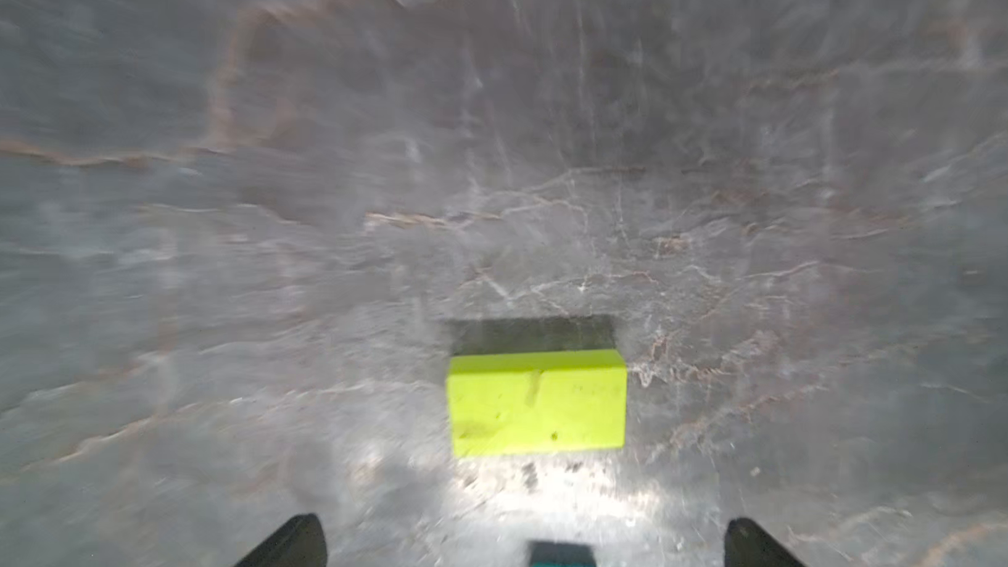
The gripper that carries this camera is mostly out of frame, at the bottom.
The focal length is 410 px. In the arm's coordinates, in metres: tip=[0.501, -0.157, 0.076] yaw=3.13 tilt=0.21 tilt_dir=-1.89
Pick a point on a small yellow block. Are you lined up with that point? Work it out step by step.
Small yellow block: pixel (527, 403)
Spot straight below the gripper: (509, 431)
Gap right in the image ≈ 0.006 m
Gap up in the image ≈ 0.009 m
Image right, in the arm's axes = (cos(yaw), sin(yaw)) = (cos(3.13), sin(3.13)) = (-1.000, 0.012)
Image up, in the arm's axes = (-sin(yaw), cos(yaw)) = (-0.012, -1.000)
Move = gap right × image right + gap up × image up = 0.006 × (-1.000, 0.012) + 0.009 × (-0.012, -1.000) = (-0.006, -0.009) m
Target = tip + move = (0.501, -0.157) + (-0.006, -0.009) = (0.495, -0.166) m
Distance to move = √((-0.006)² + (-0.009)²) = 0.011 m
Lined up (within 0.02 m)? 0.011 < 0.02, so yes
